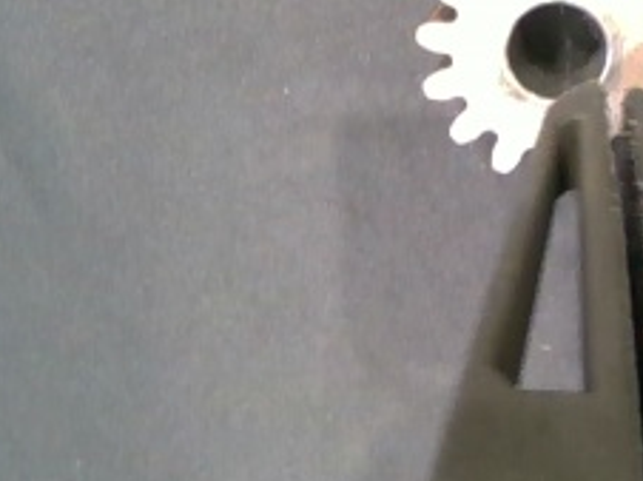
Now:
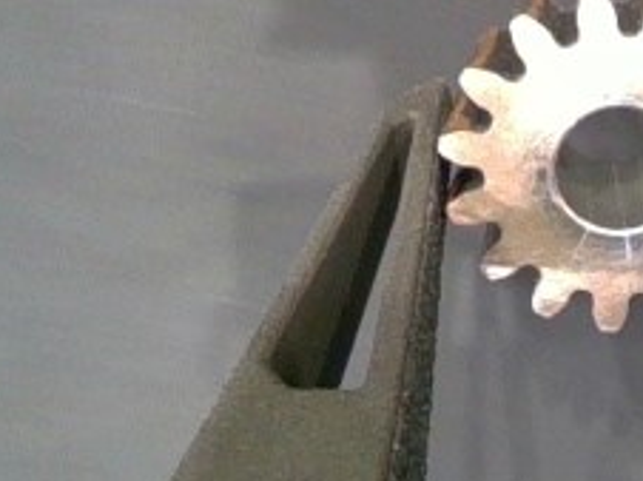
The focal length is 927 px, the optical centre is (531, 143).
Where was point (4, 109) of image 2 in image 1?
[362, 164]
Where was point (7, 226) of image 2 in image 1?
[358, 269]
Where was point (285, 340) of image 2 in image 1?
on the gripper
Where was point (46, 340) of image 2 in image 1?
[386, 371]
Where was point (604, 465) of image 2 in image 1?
out of view
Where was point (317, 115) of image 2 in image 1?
out of view
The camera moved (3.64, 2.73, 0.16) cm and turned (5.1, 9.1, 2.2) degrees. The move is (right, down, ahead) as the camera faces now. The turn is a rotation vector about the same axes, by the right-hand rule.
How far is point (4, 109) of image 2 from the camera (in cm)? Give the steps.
In image 1: (362, 164)
Lens distortion: small
With the camera's turn undone = (362, 164) rotated by (-5.1, -9.1, -2.2) degrees = (205, 260)
Disparity in x = 205 − 4 = 201 px
Pixels from centre = 205 − 531 = -326 px
Depth = (focal length × move right − pixels from centre × move ahead) ÷ disparity = (927 × 3.64 − (-326) × 0.16) ÷ 201 = (3374.28 − (-52.16)) ÷ 201 = 3426.44 ÷ 201 = 17.0 cm
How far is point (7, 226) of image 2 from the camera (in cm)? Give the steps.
In image 1: (358, 269)
Lens distortion: small
With the camera's turn undone = (358, 269) rotated by (-5.1, -9.1, -2.2) degrees = (202, 372)
Disparity in x = 202 − 7 = 195 px
Pixels from centre = 202 − 531 = -329 px
Depth = (focal length × move right − pixels from centre × move ahead) ÷ disparity = (927 × 3.64 − (-329) × 0.16) ÷ 195 = (3374.28 − (-52.64)) ÷ 195 = 3426.92 ÷ 195 = 17.6 cm
